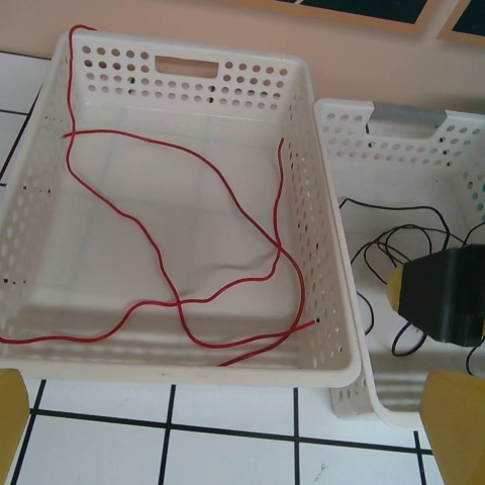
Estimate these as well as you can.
the white basket near (x=66, y=265) offset left or right of the gripper:
0.14 meters left
fingertip approach distance the white basket near (x=66, y=265):
0.24 meters
